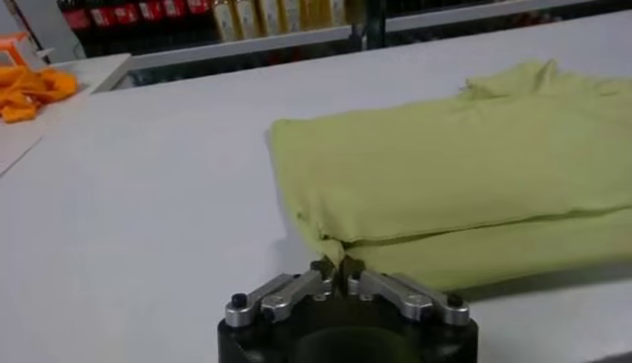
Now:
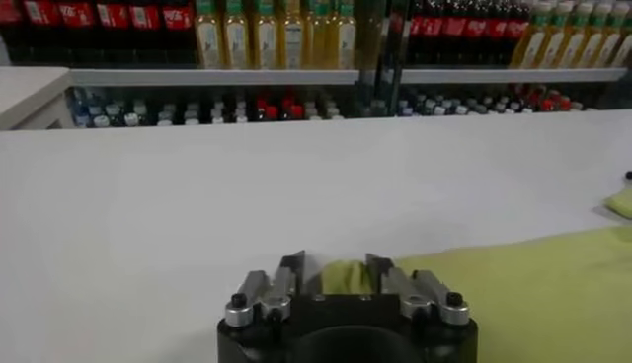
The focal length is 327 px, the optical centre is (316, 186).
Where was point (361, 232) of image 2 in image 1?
[308, 113]
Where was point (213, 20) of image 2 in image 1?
[226, 1]
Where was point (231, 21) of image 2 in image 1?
[240, 0]
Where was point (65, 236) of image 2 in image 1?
[152, 130]
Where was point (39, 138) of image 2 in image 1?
[125, 93]
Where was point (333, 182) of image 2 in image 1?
[298, 94]
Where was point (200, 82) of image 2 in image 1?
[222, 54]
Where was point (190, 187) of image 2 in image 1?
[213, 105]
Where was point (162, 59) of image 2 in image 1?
[191, 39]
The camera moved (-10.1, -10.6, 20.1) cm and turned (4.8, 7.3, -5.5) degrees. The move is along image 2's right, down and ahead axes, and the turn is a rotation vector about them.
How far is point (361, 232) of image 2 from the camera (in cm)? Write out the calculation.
Match in image 1: (308, 113)
Lens distortion: small
With the camera's turn undone = (308, 113) rotated by (-4.8, -7.3, 5.5) degrees = (272, 138)
Disparity in y = 138 - 232 = -94 px
Pixels from centre = 138 - 186 = -48 px
Depth = (focal length * move down - pixels from centre * move ahead) / disparity = (327 * (-10.6) - (-48) * 20.1) / (-94) = (-3466.2 - (-964.8)) / (-94) = -2501.4 / (-94) = 26.6 cm
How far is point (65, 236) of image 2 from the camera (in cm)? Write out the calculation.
Match in image 1: (152, 130)
Lens distortion: small
With the camera's turn undone = (152, 130) rotated by (-4.8, -7.3, 5.5) degrees = (104, 136)
Disparity in y = 136 - 236 = -100 px
Pixels from centre = 136 - 186 = -50 px
Depth = (focal length * move down - pixels from centre * move ahead) / disparity = (327 * (-10.6) - (-50) * 20.1) / (-100) = (-3466.2 - (-1005)) / (-100) = -2461.2 / (-100) = 24.6 cm
